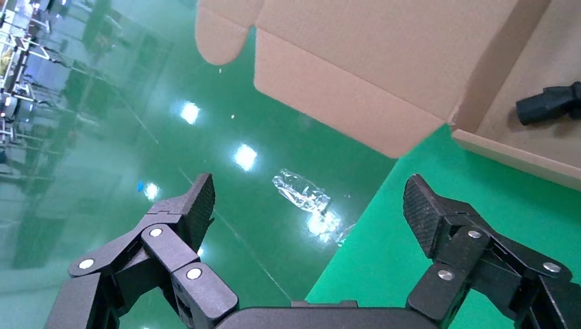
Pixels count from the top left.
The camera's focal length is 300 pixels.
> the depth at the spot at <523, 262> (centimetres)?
9.3cm
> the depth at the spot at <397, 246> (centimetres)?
28.7cm
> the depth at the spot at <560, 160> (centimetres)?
21.7cm
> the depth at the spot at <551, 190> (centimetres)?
22.9cm
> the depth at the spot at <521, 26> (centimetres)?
22.5cm
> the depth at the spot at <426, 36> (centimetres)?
20.9cm
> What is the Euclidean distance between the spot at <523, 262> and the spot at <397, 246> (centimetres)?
20.1cm
